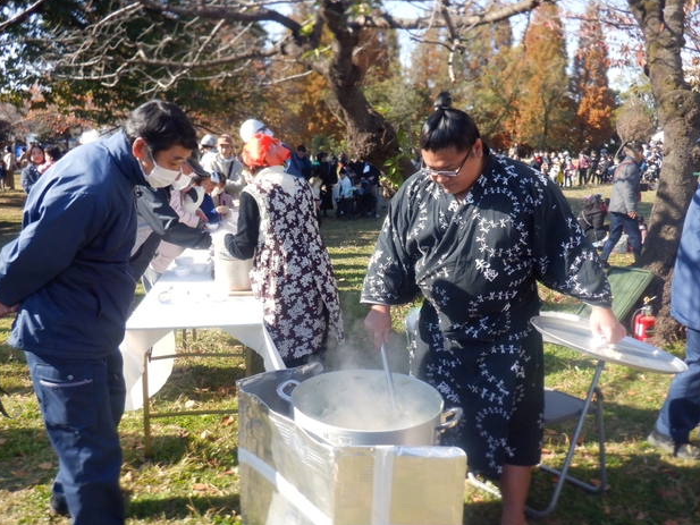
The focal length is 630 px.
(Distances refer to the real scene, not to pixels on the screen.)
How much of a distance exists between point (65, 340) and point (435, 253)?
1.41 metres

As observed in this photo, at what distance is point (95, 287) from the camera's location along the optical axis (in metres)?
2.31

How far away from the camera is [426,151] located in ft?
7.49

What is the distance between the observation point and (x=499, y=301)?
2373 mm

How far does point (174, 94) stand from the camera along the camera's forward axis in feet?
43.7

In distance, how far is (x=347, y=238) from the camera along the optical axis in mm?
11771

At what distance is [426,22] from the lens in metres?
4.98

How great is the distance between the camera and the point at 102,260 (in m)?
2.30

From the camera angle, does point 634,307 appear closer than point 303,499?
No

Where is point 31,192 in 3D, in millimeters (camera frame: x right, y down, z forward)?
(-1137, -251, 2241)

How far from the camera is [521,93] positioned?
108 ft

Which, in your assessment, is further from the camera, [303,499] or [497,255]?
[497,255]

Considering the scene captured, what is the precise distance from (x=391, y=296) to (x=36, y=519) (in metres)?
2.03

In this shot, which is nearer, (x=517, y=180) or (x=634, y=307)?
(x=517, y=180)

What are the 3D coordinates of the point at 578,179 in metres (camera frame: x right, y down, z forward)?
(10.63, -3.86, 29.12)

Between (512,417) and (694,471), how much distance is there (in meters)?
1.55

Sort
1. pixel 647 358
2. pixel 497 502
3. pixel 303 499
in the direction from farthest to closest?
1. pixel 497 502
2. pixel 647 358
3. pixel 303 499

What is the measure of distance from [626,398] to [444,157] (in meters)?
2.97

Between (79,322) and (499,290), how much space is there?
1550mm

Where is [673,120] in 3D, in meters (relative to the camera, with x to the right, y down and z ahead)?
(2.70, -1.19, 5.22)

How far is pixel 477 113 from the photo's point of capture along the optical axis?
55.0 feet

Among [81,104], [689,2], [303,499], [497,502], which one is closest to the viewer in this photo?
[303,499]

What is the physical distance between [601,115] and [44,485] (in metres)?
41.6
